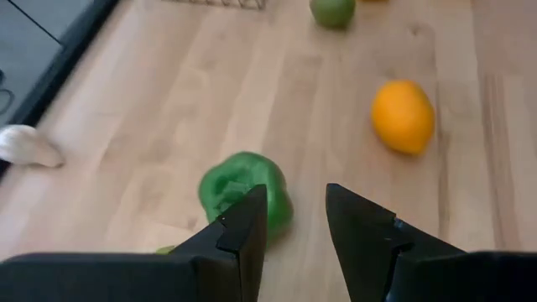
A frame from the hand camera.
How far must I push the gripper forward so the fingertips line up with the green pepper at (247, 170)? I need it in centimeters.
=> 10.5
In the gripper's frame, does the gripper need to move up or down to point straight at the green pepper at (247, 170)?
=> down
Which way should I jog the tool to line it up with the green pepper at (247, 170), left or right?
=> left
